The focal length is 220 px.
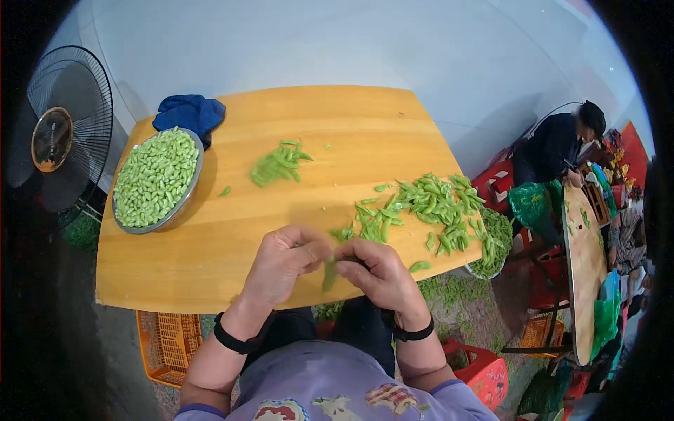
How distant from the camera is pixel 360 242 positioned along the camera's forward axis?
23.6 centimetres

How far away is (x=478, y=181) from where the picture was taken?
1577 millimetres

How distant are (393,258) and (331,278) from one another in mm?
79

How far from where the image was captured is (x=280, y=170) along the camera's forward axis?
0.422 meters

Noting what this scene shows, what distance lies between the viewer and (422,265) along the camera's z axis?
0.378 m

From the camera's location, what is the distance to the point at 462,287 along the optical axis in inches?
43.54

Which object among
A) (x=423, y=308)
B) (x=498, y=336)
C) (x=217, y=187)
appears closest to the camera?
(x=423, y=308)

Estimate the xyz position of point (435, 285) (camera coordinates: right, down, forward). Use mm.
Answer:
(601, 442, 1105)

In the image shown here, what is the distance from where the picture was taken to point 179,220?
0.347 meters

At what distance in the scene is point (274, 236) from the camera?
24.0cm

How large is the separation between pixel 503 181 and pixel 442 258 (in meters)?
1.543

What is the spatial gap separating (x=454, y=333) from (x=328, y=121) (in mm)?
1322

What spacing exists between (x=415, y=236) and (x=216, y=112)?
0.571 metres

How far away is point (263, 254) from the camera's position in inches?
9.04

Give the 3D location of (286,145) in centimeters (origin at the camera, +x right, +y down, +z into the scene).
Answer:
(-10.2, -14.2, 45.0)

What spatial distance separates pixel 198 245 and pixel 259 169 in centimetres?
19.3

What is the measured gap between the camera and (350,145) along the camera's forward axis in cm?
48.7

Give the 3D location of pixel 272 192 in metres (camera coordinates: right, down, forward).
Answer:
(-0.118, -0.035, 0.412)

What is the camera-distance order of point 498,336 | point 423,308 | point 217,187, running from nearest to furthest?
1. point 423,308
2. point 217,187
3. point 498,336

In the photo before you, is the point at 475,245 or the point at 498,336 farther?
the point at 498,336

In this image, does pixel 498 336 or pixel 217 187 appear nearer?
pixel 217 187

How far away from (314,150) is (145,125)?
0.602 m
